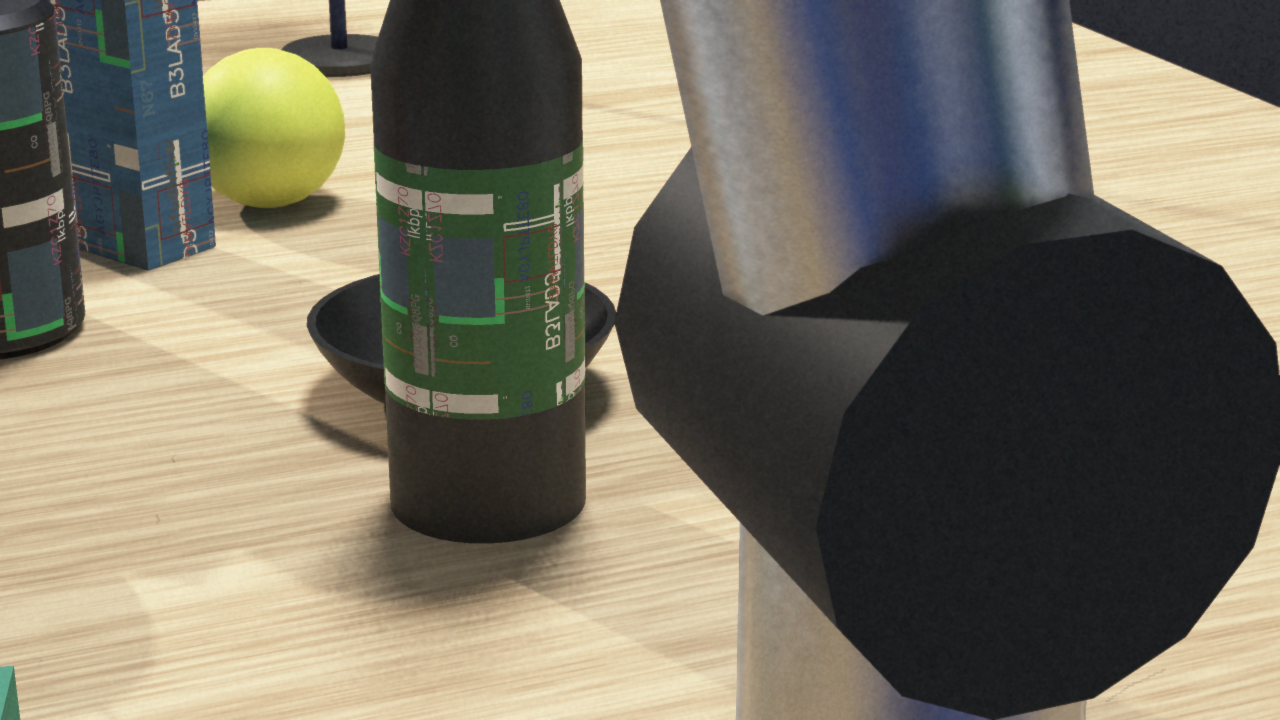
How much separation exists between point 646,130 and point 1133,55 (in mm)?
296

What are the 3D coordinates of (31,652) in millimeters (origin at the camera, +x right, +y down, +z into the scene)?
(-163, 78, 594)

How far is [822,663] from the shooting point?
1.209ft

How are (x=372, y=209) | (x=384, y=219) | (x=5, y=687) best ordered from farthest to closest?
(x=372, y=209) → (x=384, y=219) → (x=5, y=687)

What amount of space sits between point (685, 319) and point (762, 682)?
0.07 metres

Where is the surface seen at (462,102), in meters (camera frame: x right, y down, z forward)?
(-0.048, -0.070, 0.603)

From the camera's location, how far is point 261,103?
902 mm

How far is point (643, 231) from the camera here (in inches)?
15.44

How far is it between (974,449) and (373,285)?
1.557 feet

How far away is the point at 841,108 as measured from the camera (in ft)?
1.06

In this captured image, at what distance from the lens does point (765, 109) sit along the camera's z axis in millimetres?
327

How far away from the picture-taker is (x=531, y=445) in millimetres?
646

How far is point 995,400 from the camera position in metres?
0.33

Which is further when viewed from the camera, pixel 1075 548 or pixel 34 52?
pixel 34 52

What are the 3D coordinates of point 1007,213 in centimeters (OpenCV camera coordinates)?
(5.5, -2.2, 33.3)

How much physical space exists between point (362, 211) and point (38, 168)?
19.3 cm

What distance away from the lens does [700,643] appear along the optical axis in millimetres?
599

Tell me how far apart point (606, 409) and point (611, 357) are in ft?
0.15

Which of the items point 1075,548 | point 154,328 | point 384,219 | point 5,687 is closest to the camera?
point 1075,548

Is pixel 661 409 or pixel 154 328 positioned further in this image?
pixel 154 328

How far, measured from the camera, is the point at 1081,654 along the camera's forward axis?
35.2 cm

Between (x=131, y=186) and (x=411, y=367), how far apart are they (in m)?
0.27
